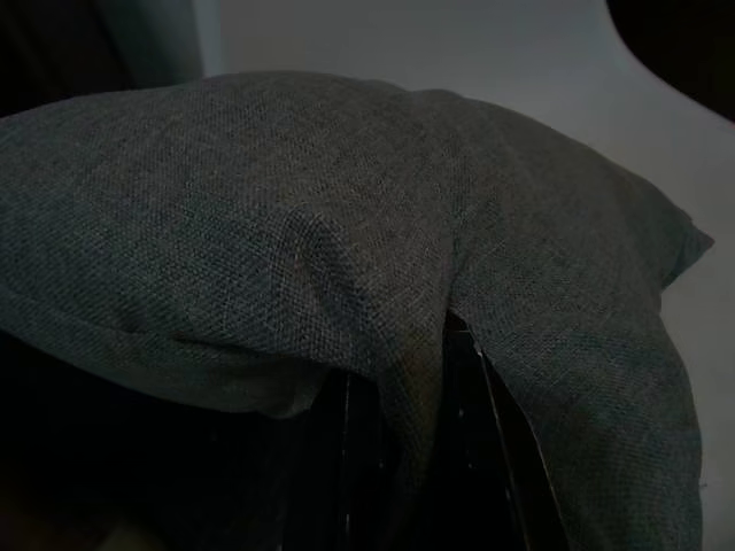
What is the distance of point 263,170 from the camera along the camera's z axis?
0.089 metres

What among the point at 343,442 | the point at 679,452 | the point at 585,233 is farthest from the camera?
the point at 585,233

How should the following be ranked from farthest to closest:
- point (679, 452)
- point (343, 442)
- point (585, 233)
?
1. point (585, 233)
2. point (679, 452)
3. point (343, 442)

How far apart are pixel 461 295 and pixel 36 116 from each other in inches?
4.19

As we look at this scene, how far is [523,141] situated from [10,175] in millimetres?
155

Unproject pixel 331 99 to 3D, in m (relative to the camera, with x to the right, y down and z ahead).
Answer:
(-0.010, -0.041, 0.110)

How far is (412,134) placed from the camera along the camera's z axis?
11.6 centimetres

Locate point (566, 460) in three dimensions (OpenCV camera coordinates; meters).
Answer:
(0.042, 0.041, 0.102)

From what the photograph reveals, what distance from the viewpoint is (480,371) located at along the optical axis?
80 millimetres

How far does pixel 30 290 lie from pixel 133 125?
0.128 ft

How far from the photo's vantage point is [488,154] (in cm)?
14.0

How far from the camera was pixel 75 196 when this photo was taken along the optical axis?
0.090 meters

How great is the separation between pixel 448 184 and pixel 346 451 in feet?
0.238

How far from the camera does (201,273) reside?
81mm

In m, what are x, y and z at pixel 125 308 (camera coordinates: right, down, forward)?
(-0.045, 0.006, 0.086)

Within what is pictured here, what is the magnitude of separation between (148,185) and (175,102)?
26 millimetres

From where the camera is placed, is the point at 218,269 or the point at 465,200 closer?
the point at 218,269

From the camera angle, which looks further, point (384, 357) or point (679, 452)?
point (679, 452)

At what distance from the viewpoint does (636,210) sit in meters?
0.215

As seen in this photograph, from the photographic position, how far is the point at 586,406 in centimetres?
10.5

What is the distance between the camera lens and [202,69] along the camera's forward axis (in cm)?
27.9

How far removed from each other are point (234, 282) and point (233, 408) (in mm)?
47
